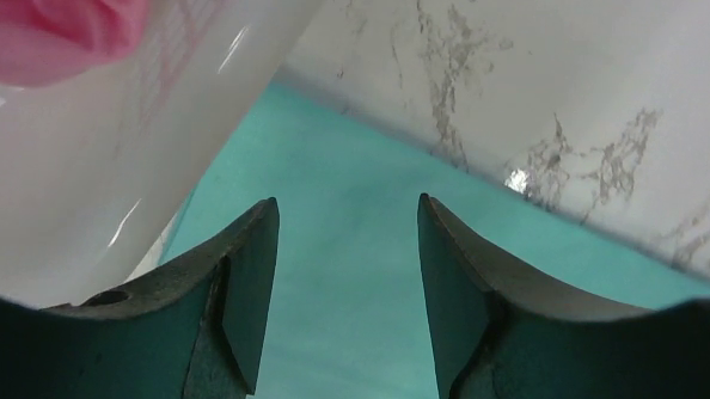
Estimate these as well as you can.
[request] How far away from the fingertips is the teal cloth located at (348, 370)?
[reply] 14.1 centimeters.
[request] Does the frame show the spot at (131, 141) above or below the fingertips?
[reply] Above.
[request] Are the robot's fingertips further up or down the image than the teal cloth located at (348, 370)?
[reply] Up.
